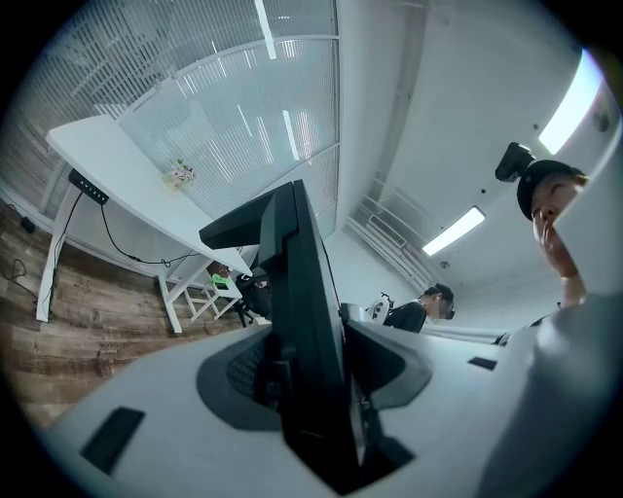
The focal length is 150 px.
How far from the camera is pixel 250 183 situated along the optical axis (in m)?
1.136

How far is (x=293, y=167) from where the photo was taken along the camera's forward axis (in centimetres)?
132.1

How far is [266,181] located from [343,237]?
8.681 feet

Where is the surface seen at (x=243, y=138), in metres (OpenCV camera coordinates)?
(-0.474, -0.780, 0.821)

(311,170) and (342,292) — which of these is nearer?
(311,170)

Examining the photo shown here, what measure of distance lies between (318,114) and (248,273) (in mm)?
1461

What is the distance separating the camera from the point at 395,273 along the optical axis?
3334 mm

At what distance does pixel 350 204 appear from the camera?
2970 millimetres

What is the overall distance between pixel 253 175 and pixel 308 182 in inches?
27.81

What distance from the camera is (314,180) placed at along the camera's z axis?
1.676 metres

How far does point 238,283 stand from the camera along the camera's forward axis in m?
1.550

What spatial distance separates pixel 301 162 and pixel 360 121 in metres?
0.915

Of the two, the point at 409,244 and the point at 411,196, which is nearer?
the point at 411,196

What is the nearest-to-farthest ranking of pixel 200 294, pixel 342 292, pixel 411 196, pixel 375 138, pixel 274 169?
pixel 274 169 → pixel 200 294 → pixel 375 138 → pixel 411 196 → pixel 342 292

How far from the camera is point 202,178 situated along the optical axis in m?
0.825

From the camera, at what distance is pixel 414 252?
2.880 meters

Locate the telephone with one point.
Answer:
[304,291]

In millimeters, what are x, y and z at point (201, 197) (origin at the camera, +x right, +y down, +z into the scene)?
(-822, -395, 913)
